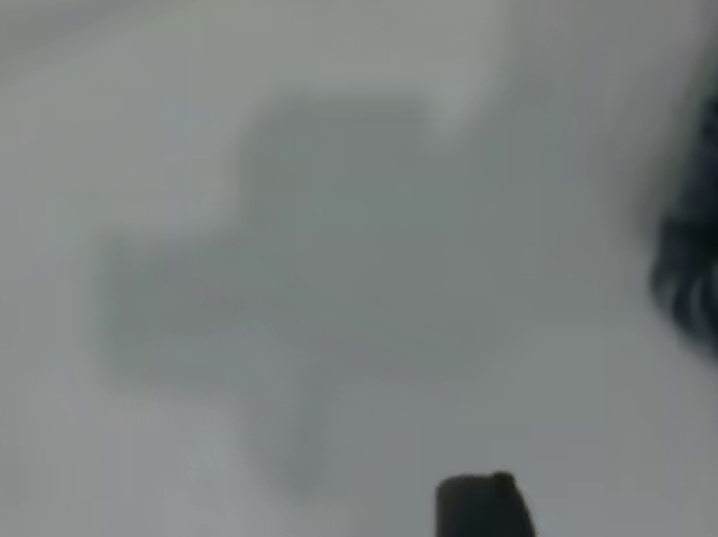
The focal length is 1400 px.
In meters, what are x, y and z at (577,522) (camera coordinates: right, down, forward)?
(0.026, 0.030, 0.167)

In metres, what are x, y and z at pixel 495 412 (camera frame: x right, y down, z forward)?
(0.016, 0.017, 0.164)

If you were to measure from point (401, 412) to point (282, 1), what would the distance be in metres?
0.049

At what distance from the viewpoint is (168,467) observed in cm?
16.5

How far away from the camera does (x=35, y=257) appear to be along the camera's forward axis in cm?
16.4

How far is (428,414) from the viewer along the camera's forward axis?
16.4 centimetres

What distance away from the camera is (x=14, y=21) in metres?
0.158

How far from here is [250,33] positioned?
0.516ft

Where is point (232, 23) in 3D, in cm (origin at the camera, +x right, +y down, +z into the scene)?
(-1.4, -2.8, 15.7)

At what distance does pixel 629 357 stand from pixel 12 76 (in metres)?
0.078

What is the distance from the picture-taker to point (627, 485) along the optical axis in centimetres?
16.6

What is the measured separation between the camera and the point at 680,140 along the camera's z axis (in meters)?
0.161

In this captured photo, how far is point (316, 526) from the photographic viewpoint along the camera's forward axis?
167 mm

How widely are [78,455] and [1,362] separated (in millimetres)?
15

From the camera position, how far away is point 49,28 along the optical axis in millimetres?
158
